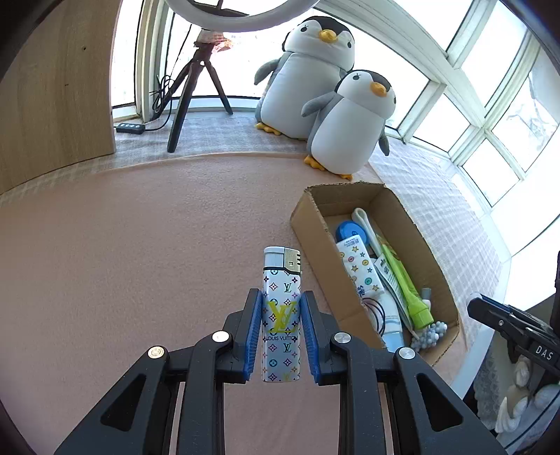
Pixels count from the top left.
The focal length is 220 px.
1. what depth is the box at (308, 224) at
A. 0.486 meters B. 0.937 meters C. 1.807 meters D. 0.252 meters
D
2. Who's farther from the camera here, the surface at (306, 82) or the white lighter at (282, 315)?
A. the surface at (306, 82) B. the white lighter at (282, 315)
A
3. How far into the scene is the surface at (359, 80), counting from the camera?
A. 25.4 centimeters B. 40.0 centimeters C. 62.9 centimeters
A
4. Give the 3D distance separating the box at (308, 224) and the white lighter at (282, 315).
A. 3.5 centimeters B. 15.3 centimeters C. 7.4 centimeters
B
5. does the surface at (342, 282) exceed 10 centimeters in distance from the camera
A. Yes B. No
A
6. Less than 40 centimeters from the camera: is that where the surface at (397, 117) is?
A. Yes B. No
B
